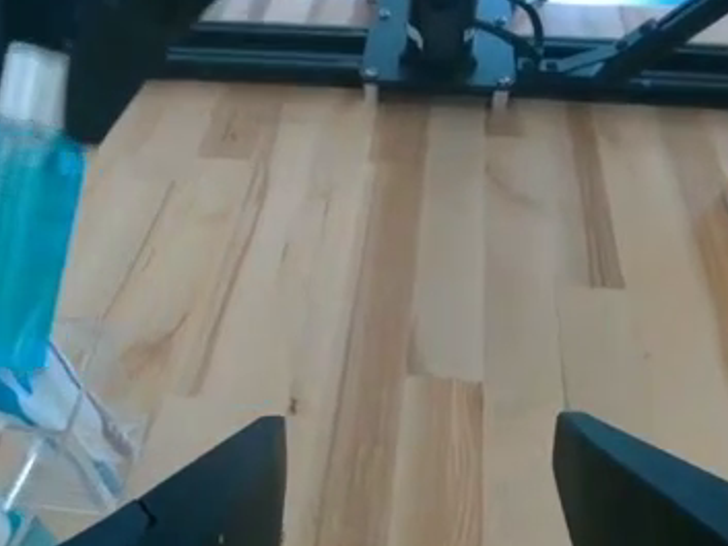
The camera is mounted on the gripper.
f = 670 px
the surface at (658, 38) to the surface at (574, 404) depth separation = 171 mm
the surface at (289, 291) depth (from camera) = 422 mm
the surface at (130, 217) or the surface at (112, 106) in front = the surface at (112, 106)
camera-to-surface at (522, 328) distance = 398 mm
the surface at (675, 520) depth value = 71 mm
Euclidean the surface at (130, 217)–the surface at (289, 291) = 139 mm
